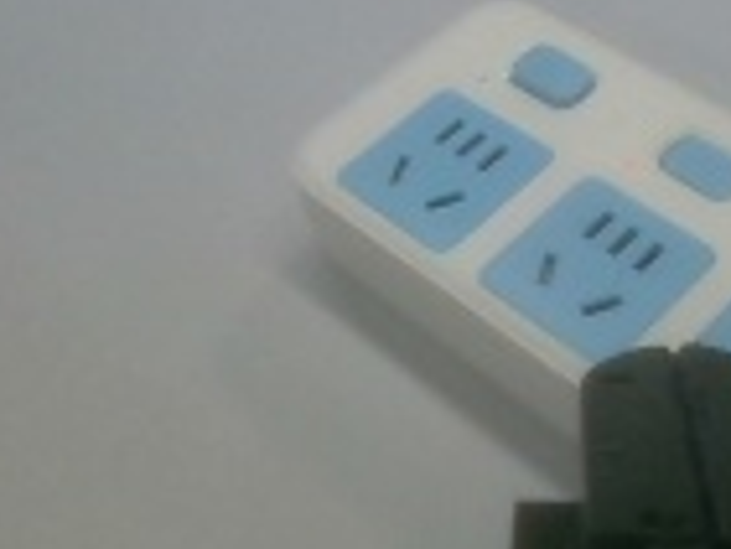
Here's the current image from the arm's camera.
Check if the spot at <655, 277> is closer to camera than the spot at <64, 344>. Yes or no? yes
Of the two, the spot at <718, 147> and the spot at <723, 494>, which is closest to the camera? the spot at <723, 494>
Distance between the spot at <723, 494> and the spot at <718, 147> please
Use mm. 155mm
Camera-to-spot at <458, 230> range in mm? 225mm
Can you estimate how far the spot at <458, 230> is from the spot at <64, 344> in mm? 95mm
